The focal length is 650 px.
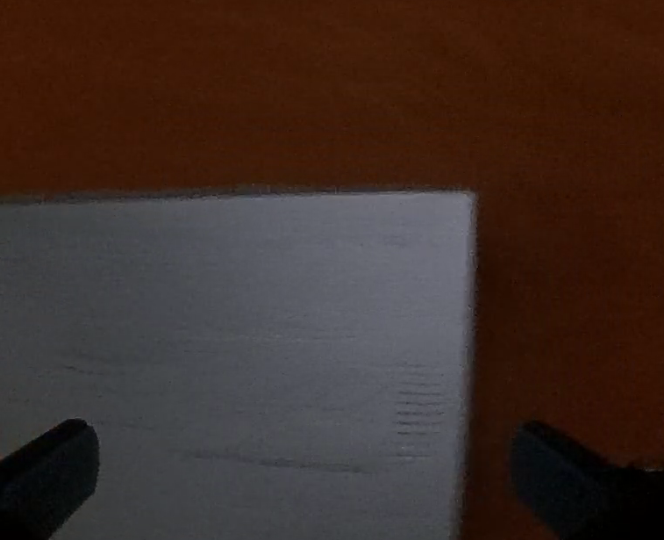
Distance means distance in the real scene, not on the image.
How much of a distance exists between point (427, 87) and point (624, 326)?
0.622ft

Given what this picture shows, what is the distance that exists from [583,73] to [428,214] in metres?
0.163

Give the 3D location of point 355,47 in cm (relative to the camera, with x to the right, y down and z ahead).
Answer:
(1.6, -15.1, 42.8)

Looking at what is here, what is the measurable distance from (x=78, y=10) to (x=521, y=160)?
1.322ft

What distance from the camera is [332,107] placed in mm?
414

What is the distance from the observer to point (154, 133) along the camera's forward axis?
0.449 metres

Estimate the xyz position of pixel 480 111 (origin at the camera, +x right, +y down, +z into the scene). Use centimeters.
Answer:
(9.0, -9.5, 38.1)

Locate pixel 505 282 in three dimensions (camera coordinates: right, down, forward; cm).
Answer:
(9.1, 0.6, 33.7)

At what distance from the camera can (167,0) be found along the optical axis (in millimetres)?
499

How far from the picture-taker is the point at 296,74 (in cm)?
43.3

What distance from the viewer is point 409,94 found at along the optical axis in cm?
40.1

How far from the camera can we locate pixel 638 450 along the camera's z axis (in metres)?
0.286

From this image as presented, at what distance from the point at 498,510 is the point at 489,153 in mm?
199

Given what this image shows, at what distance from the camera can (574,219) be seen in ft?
1.117

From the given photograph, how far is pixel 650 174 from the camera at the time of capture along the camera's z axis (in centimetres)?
33.8

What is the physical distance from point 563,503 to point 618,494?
18 millimetres

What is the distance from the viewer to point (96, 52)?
19.48 inches

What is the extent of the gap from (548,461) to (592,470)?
1.2 centimetres
